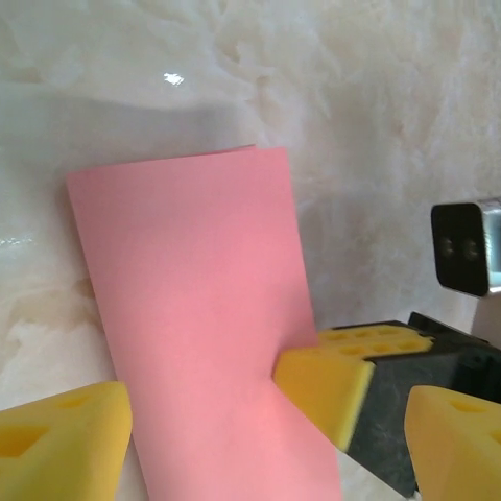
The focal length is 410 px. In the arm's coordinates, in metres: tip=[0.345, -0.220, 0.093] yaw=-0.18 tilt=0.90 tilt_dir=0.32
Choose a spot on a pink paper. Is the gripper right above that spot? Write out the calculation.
Pink paper: pixel (190, 239)
Going straight down, the gripper lands at: (124, 345)
Offset right in the image ≈ 0.020 m
Offset up in the image ≈ 0.035 m
Image right, in the arm's axes = (cos(yaw), sin(yaw)) = (cos(-0.18), sin(-0.18)) = (0.984, -0.179)
Image up, in the arm's axes = (-sin(yaw), cos(yaw)) = (0.179, 0.984)
Move = offset right × image right + offset up × image up = 0.020 × (0.984, -0.179) + 0.035 × (0.179, 0.984) = (0.026, 0.031) m
Goal = tip + move = (0.345, -0.220) + (0.026, 0.031) = (0.371, -0.189) m
Length of the move = √(0.026² + 0.031²) = 0.040 m
Lined up (within 0.02 m)? 0.040 ≥ 0.02, so no
